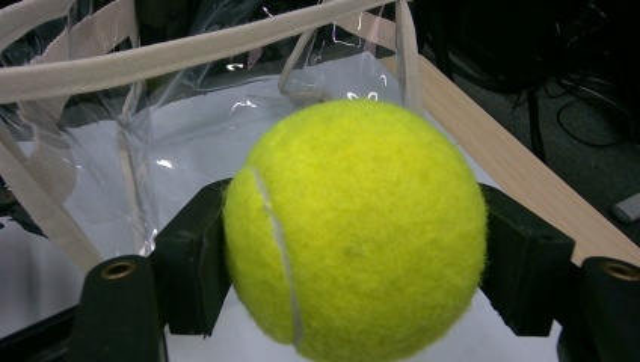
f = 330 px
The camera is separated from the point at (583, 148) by 1.282 metres.
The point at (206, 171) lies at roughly 0.347 metres from the camera.
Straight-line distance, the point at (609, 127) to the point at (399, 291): 1.771 metres.
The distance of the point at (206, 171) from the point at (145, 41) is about 0.133 metres.
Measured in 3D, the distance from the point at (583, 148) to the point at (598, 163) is 0.079 metres.
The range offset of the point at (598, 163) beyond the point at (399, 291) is 1.175 metres.
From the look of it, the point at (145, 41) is 0.270 metres from the camera.
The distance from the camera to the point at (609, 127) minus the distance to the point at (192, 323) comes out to 1.283 metres.
